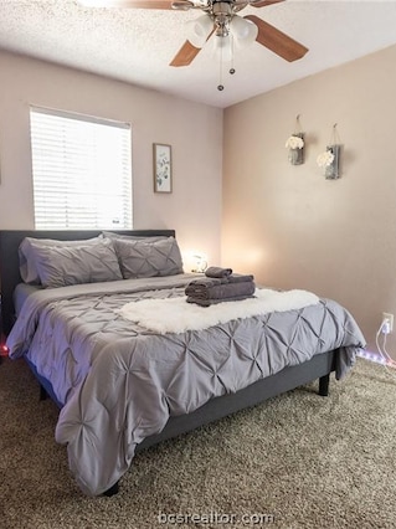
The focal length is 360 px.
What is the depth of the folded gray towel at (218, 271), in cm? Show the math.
Endpoints: (204, 272), (232, 272)
Physical span ~ 17.9 cm
Apparent span = 232 - 204 = 28 px
Distance from the camera = focal length * physical span / apparent span = 360 * 17.9 / 28 = 230.1 cm
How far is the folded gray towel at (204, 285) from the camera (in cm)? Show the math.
Endpoints: (185, 286), (224, 284)
Physical span ~ 22.9 cm
Apparent span = sqrt((224 - 185)**2 + (286 - 284)**2) = 39 px
Distance from the camera = focal length * physical span / apparent span = 360 * 22.9 / 39 = 211.4 cm
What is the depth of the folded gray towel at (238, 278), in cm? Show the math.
Endpoints: (226, 278), (254, 278)
Physical span ~ 17.6 cm
Apparent span = 254 - 226 = 28 px
Distance from the camera = focal length * physical span / apparent span = 360 * 17.6 / 28 = 226.3 cm
